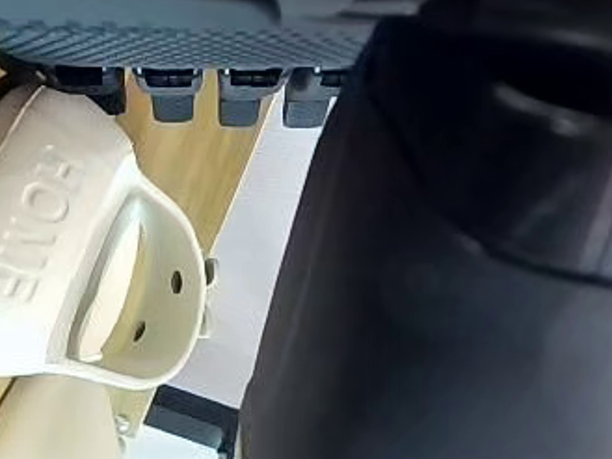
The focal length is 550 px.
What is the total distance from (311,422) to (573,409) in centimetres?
2.4

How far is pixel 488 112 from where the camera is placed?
46mm

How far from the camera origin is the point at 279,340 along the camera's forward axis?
0.228ft

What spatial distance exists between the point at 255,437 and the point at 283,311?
0.052 feet

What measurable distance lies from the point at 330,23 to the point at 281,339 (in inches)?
1.48

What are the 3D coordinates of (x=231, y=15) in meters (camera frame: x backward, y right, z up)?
(-0.061, -0.008, 0.024)

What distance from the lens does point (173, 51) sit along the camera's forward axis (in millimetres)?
76

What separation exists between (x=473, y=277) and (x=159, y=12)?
4.2cm

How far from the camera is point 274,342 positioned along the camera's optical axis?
71 millimetres

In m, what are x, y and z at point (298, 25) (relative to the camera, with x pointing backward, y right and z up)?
(-0.063, -0.001, 0.024)

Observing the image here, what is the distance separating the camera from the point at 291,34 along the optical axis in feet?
0.22

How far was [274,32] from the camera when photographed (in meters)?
0.07

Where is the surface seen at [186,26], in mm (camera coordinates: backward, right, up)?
(-64, -14, 25)

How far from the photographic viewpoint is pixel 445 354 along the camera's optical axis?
50 millimetres

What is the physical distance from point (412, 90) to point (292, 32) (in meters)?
0.02

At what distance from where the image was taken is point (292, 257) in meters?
0.07

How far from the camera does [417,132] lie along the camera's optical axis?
0.05m
